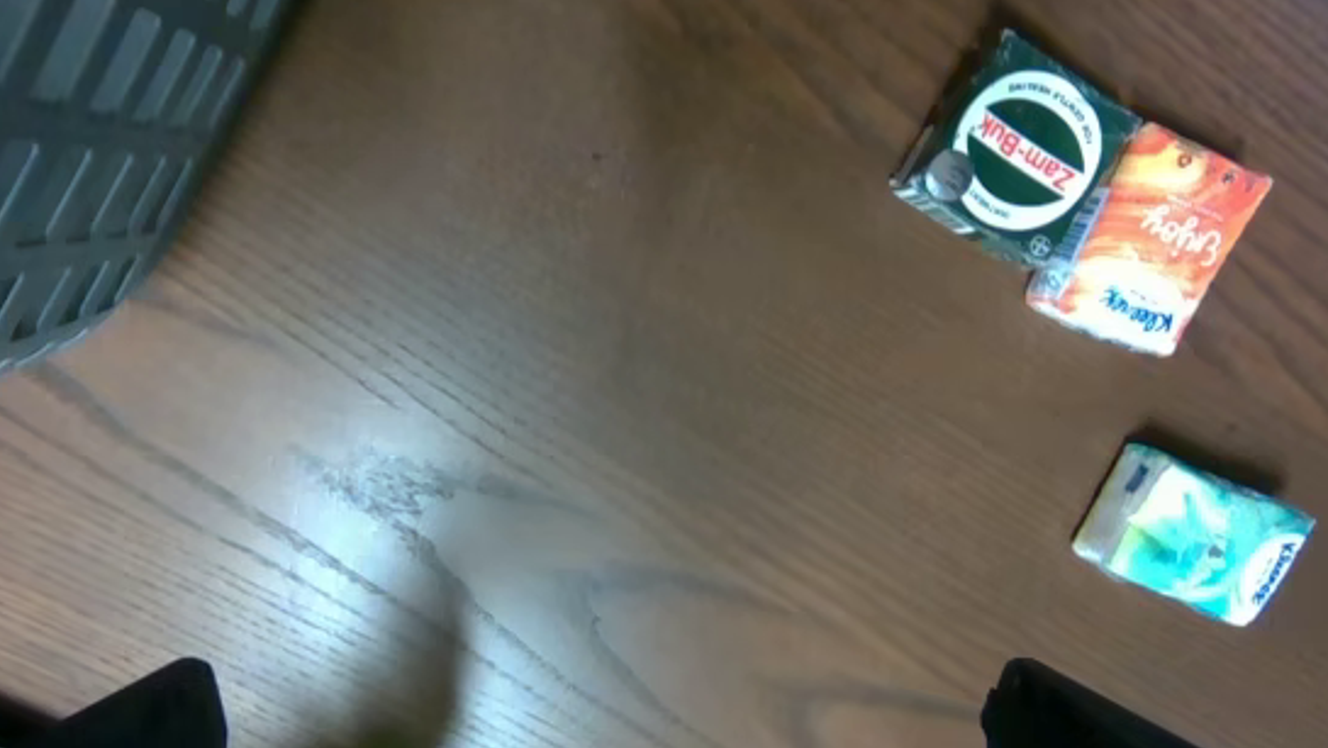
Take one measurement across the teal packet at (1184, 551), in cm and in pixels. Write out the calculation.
Actual span ≈ 5.1 cm
Endpoints: (1166, 595), (1216, 479)
Apparent span = √((1216 − 1166)² + (595 − 479)²) = 126 px
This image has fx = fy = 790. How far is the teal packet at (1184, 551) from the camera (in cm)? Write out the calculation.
Distance = focal length × actual span ÷ apparent span = 790 × 5.1 ÷ 126 = 32.0 cm
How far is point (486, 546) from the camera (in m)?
0.34
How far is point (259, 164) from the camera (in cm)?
30.3
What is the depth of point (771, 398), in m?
0.33
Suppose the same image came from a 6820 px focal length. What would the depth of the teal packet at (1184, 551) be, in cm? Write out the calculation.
Distance = focal length × actual span ÷ apparent span = 6820 × 5.1 ÷ 126 = 276.0 cm
